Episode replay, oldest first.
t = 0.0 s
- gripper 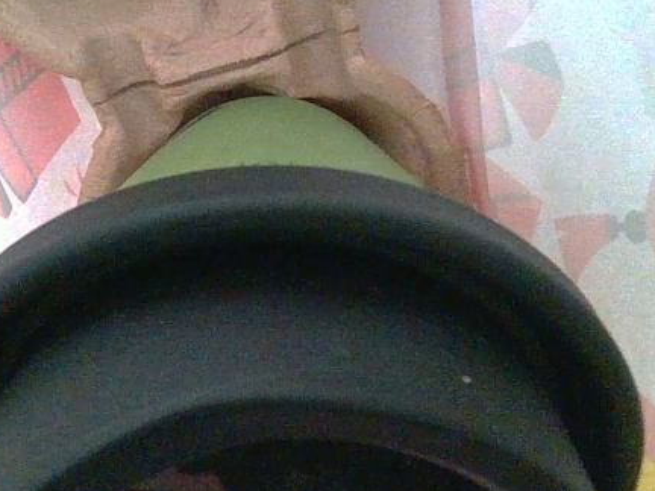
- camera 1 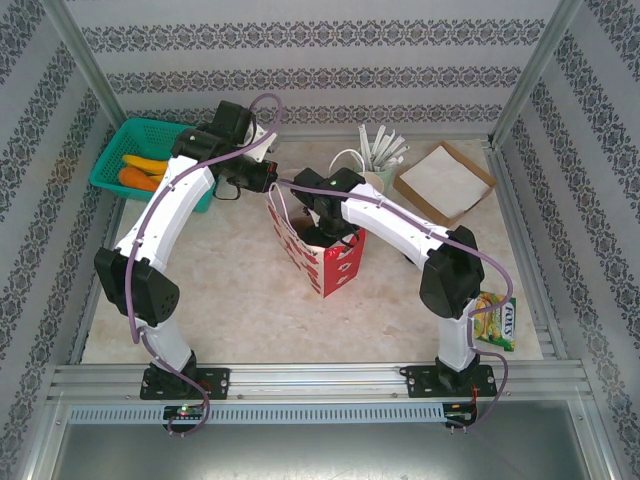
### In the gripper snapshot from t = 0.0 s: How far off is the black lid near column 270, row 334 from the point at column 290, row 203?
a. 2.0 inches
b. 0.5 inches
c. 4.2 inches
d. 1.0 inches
b

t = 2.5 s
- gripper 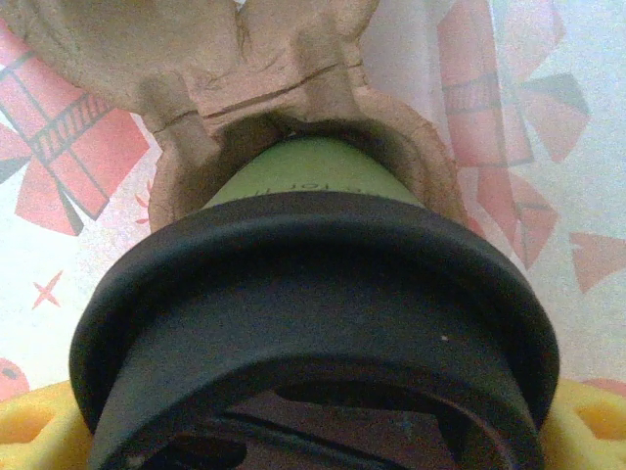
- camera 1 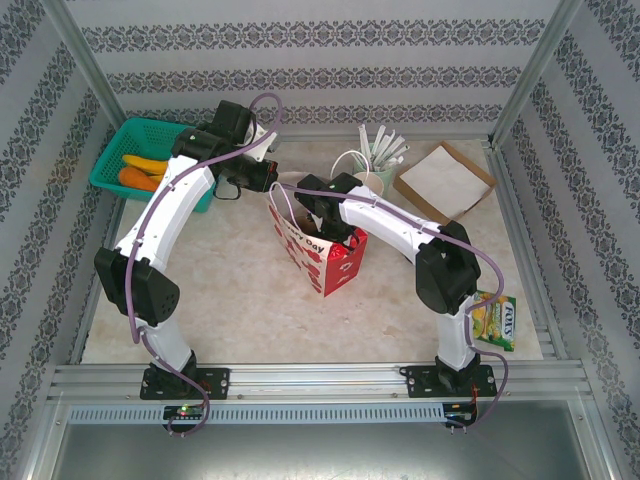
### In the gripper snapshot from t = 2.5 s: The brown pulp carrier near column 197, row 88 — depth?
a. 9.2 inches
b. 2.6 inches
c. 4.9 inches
c

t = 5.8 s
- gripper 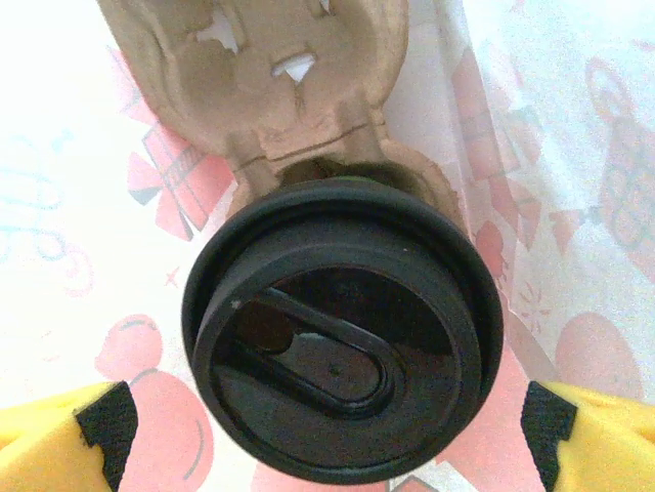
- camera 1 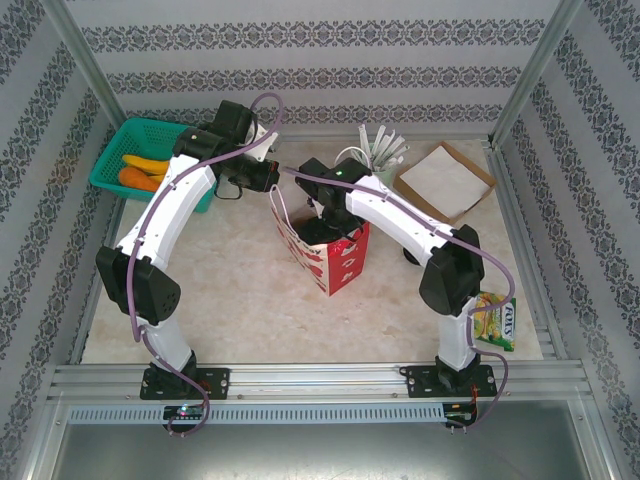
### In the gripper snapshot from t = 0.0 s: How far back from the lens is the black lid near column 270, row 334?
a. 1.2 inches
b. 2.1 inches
b

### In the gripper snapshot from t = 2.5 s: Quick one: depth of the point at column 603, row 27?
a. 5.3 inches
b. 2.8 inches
a

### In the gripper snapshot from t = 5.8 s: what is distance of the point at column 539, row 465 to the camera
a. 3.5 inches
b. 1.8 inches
a

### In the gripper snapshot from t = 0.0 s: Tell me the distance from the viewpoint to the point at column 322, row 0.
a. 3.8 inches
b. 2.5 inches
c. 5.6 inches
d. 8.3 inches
c

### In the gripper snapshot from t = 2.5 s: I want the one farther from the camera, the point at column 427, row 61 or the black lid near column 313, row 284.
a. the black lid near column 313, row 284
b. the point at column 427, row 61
b

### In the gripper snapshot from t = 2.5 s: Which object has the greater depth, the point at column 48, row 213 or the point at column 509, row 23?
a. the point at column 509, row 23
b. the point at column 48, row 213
b

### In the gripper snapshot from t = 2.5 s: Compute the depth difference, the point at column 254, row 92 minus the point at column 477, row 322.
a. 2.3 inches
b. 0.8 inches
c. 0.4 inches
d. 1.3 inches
a

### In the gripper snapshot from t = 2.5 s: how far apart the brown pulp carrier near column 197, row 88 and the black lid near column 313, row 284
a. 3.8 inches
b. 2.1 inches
a

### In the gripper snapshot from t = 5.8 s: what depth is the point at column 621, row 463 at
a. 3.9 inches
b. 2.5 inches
b

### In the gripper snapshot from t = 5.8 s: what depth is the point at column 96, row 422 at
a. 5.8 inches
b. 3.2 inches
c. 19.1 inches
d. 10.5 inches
b

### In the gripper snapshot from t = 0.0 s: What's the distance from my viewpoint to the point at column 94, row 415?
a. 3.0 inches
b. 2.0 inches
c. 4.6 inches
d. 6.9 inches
b

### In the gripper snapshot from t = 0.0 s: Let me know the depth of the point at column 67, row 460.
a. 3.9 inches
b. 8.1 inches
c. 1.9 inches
c

